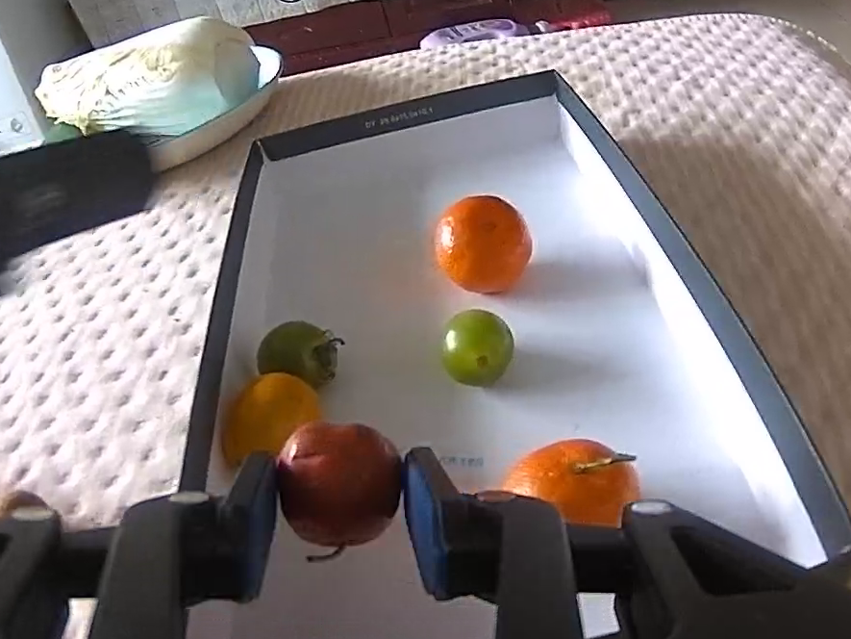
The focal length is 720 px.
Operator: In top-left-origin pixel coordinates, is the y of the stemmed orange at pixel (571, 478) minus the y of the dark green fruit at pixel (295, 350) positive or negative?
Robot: positive
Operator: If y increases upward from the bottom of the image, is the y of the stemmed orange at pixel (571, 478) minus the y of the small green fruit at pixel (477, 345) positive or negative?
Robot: negative
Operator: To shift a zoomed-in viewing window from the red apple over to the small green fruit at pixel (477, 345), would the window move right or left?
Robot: right
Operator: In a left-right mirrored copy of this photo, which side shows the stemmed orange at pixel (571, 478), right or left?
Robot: left
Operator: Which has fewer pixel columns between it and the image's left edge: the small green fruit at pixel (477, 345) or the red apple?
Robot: the red apple
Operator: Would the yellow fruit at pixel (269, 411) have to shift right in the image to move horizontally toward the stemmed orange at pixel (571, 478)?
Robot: yes
